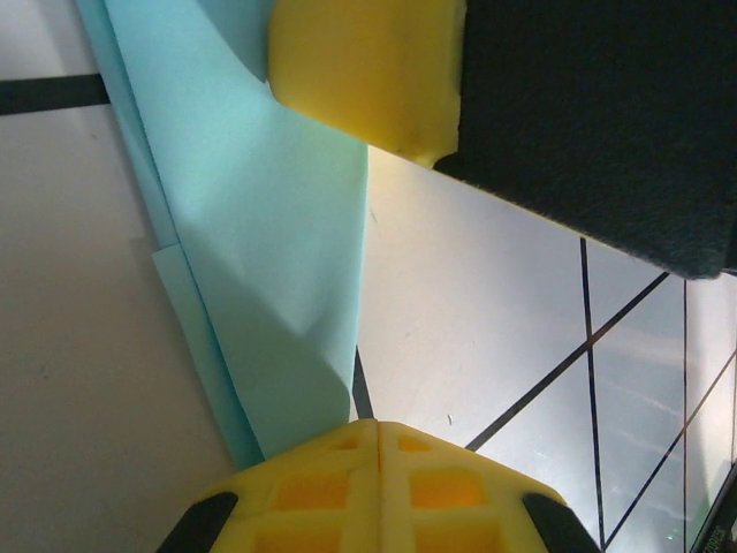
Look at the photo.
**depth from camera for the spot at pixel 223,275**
It's about 7.6 cm away.

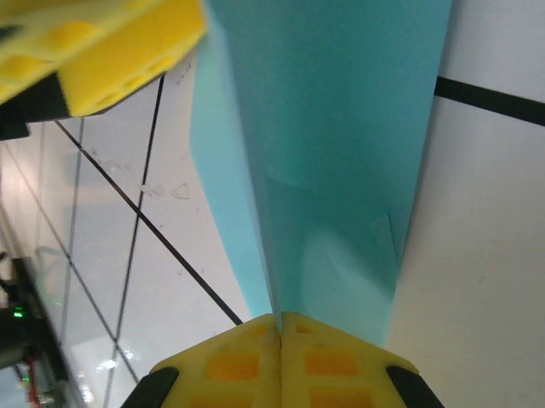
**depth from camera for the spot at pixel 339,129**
It's about 9.2 cm away.

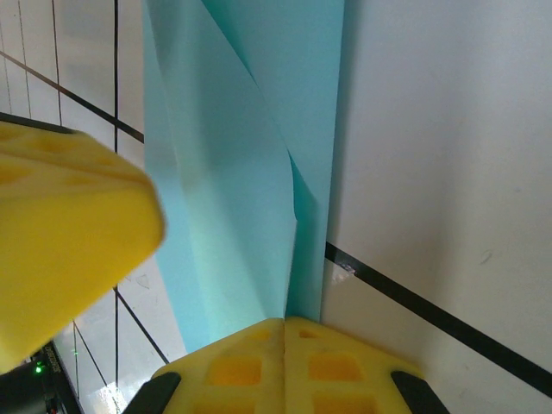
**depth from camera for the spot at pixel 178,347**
It's about 15.2 cm away.

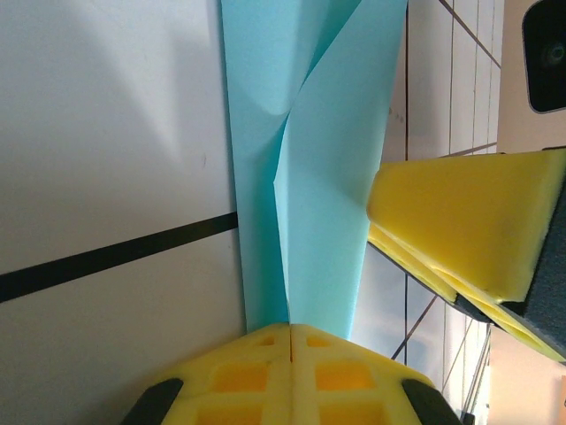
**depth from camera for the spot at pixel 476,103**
It's about 33.7 cm away.

